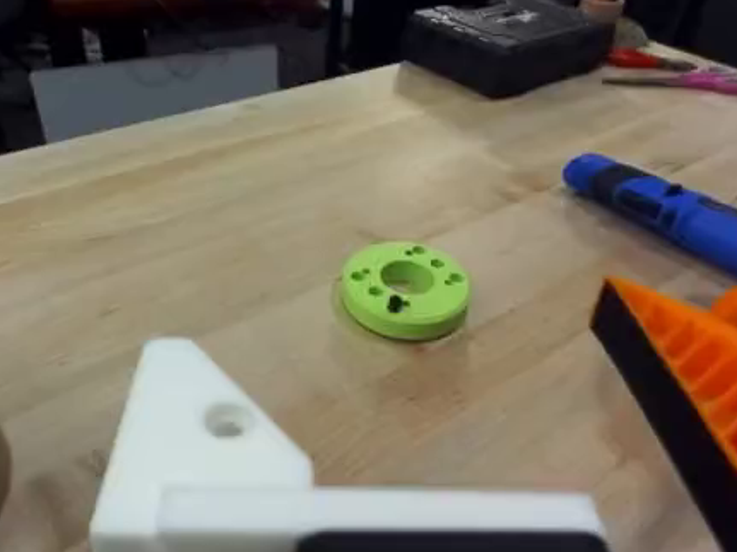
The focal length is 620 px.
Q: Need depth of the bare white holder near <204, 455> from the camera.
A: Approximately 14.5 centimetres
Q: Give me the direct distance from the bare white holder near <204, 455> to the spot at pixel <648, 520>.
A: Approximately 27.3 centimetres
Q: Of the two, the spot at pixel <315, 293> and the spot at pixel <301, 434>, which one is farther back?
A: The spot at pixel <315, 293>
